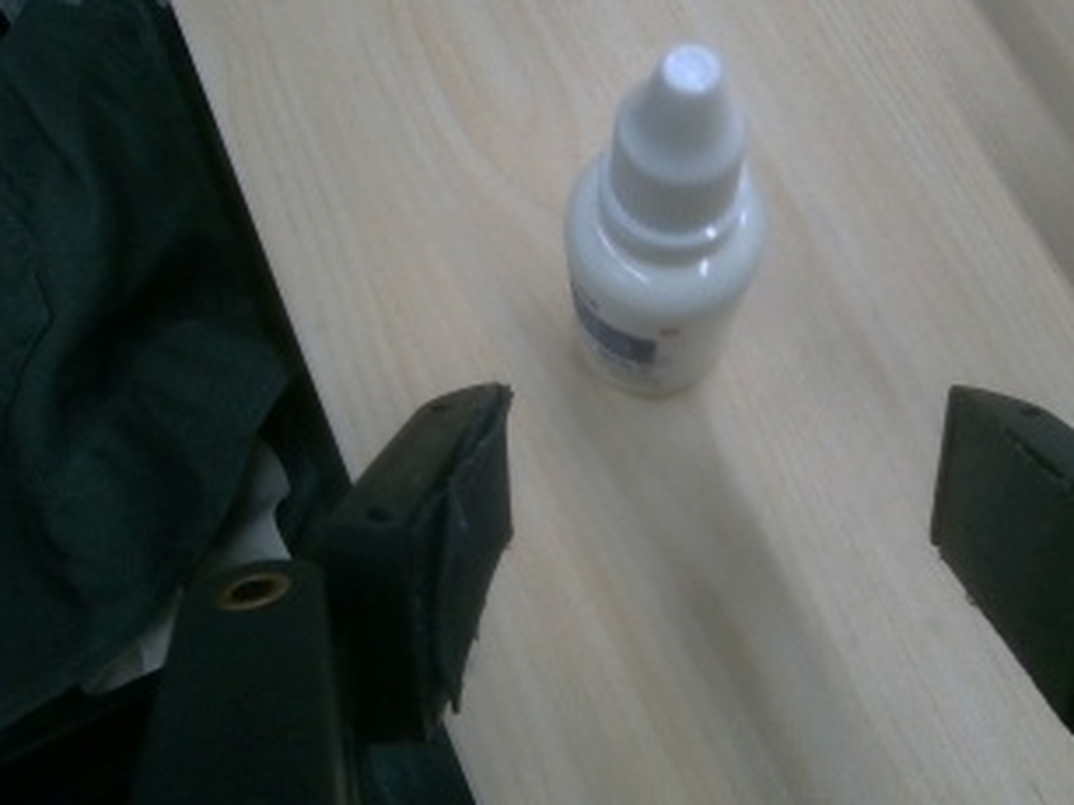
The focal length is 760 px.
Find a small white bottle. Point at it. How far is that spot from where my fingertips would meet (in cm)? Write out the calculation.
Where the fingertips would meet: pixel (712, 443), depth ≈ 11.2 cm
Small white bottle: pixel (666, 218), depth ≈ 10.3 cm
Ahead = object depth − fingertip depth = 10.3 − 11.2 = -0.9 cm
Right of the fingertips ≈ -0.7 cm
Down from the fingertips ≈ -3.1 cm
Straight-line distance = √(ahead² + right² + down²) = √((-0.9)² + (-0.7)² + (-3.1)²) = 3.3 cm
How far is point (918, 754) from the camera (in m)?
0.144
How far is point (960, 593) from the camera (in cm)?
15.1
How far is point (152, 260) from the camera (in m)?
0.201
